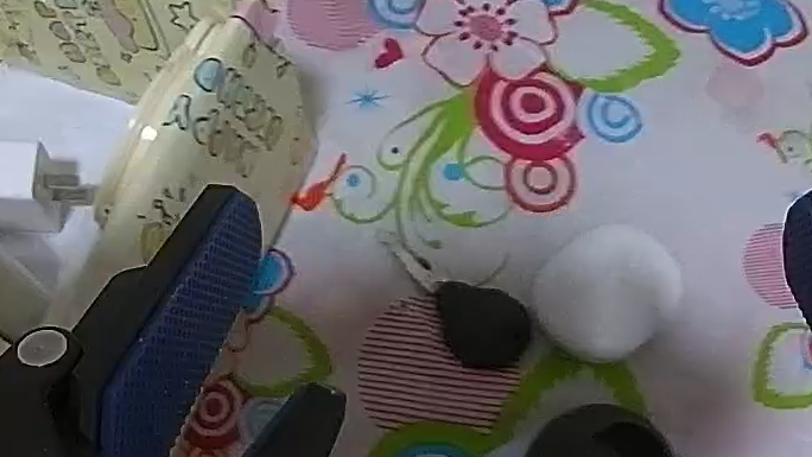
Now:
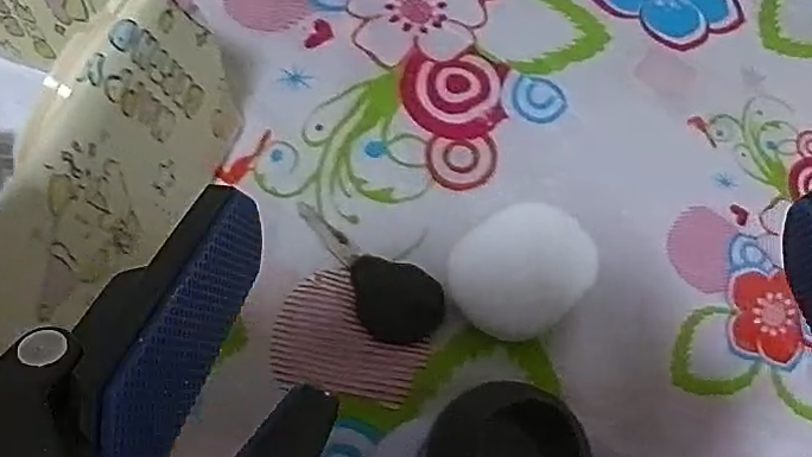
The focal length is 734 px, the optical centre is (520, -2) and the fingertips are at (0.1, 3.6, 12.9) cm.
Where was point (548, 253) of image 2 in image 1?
[631, 274]
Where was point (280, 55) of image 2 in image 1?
[351, 75]
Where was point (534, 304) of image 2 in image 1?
[619, 325]
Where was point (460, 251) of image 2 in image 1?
[544, 274]
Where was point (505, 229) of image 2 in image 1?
[588, 251]
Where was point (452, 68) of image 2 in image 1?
[526, 86]
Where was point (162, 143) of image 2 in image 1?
[245, 178]
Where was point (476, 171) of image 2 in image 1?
[556, 192]
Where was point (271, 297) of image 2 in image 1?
[355, 324]
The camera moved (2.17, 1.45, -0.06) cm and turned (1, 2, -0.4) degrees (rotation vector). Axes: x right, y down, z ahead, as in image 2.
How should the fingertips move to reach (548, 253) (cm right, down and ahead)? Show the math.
In image 1: (631, 274)
Lens distortion: too large to triangulate
Estimated depth ≈ 24.6 cm
Right of the camera ≈ 1.0 cm
Down from the camera ≈ 8.9 cm
From the fingertips = (right, down, depth) − fingertips = (1.0, 8.9, 24.6) − (0.1, 3.6, 12.9) = (0.9, 5.3, 11.7) cm
Between the fingers? no
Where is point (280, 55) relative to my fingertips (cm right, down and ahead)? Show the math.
In image 1: (351, 75)
Lens distortion: too large to triangulate
Estimated depth ≈ 33.0 cm
Right of the camera ≈ -11.2 cm
Down from the camera ≈ 2.6 cm
From the fingertips = (right, down, depth) − fingertips = (-11.2, 2.6, 33.0) − (0.1, 3.6, 12.9) = (-11.3, -1.0, 20.1) cm
Between the fingers? no
